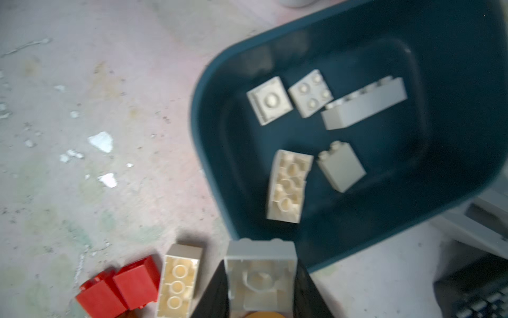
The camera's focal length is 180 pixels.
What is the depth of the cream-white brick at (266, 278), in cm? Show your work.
Real size ≈ 2.9 cm
Opposite edges: (227, 278), (295, 278)
Size in pixels = 295 - 227 = 68 px
Depth = focal length * real size / size in pixels = 180 * 2.9 / 68 = 7.7 cm
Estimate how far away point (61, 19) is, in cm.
15.4
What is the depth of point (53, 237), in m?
0.176
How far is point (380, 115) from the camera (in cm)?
19.7
